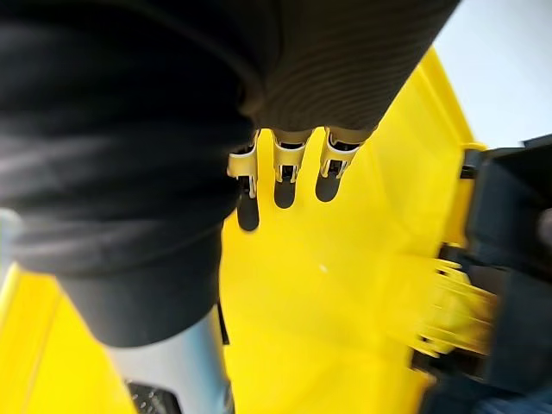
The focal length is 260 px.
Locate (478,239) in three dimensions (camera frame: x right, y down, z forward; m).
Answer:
(0.203, 0.020, 0.254)

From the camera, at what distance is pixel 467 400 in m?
0.249

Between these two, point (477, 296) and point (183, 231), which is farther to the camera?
point (477, 296)

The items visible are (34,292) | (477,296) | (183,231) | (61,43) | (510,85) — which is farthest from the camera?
(510,85)

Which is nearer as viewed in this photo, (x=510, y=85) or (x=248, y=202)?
(x=248, y=202)

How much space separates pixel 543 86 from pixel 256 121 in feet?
2.011

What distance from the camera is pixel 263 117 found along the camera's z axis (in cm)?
7.4

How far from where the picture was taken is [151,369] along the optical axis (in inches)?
2.38

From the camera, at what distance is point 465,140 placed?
0.974ft

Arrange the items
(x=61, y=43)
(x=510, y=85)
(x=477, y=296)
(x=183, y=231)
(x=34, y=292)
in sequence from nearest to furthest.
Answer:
1. (x=61, y=43)
2. (x=183, y=231)
3. (x=34, y=292)
4. (x=477, y=296)
5. (x=510, y=85)

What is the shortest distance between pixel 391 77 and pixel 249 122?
3.7 cm

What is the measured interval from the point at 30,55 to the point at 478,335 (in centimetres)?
34.4

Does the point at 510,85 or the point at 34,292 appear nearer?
the point at 34,292

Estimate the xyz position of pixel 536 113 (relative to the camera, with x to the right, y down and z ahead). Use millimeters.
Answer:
(430, -168, 411)

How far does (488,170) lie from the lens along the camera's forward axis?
0.816ft

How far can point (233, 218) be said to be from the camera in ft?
0.619

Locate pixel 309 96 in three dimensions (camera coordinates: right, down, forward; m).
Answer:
(0.010, -0.031, 0.066)

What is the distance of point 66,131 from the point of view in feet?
0.125

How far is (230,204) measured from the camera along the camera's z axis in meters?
0.062

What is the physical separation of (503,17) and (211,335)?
0.606m

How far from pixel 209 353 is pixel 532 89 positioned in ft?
1.996

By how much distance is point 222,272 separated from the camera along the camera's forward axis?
194 mm

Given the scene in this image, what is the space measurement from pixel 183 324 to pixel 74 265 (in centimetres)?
2.6
